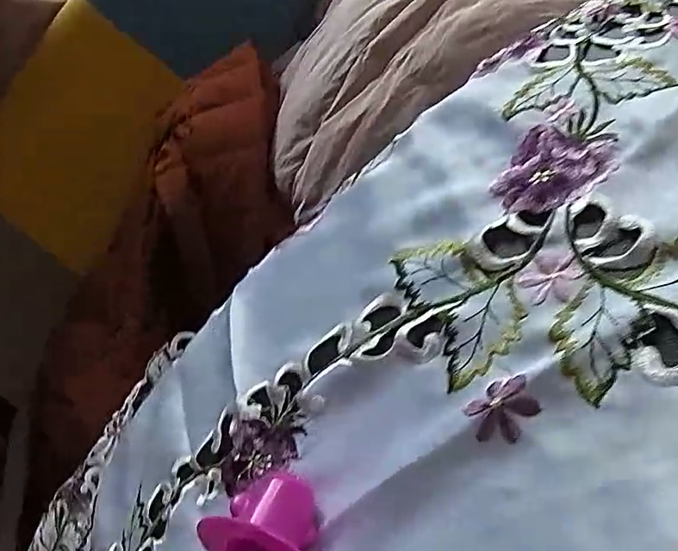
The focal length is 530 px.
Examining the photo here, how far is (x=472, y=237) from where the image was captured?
0.24 m

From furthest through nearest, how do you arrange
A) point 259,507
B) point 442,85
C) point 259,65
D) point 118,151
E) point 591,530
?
point 118,151
point 259,65
point 442,85
point 259,507
point 591,530

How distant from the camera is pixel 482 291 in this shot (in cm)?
22.4

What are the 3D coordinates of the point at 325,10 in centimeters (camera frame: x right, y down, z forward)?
(-3.3, -38.7, 69.8)

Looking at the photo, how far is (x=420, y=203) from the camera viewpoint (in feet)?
0.94

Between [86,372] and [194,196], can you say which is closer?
[194,196]

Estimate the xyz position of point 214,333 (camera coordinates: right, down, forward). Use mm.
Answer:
(-89, 38, 369)

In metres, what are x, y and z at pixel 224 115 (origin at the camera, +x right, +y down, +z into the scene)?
(-0.131, -0.186, 0.576)

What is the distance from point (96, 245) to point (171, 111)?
0.34 metres

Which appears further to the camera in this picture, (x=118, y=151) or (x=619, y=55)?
(x=118, y=151)

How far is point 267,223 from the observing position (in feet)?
1.78

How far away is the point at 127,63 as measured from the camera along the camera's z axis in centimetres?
74.8

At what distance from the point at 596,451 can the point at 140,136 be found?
2.651ft

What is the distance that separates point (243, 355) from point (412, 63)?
27.2 centimetres

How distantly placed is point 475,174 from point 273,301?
14.6cm

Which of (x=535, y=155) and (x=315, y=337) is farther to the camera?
(x=315, y=337)

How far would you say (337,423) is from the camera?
238mm

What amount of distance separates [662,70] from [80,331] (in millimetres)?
782

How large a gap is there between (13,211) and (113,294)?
324 mm

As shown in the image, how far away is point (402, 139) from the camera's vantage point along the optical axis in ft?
1.12

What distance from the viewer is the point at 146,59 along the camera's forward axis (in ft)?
2.46

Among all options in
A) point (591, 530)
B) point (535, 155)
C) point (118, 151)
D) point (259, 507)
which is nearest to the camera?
point (591, 530)

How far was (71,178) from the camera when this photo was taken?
80.5 cm
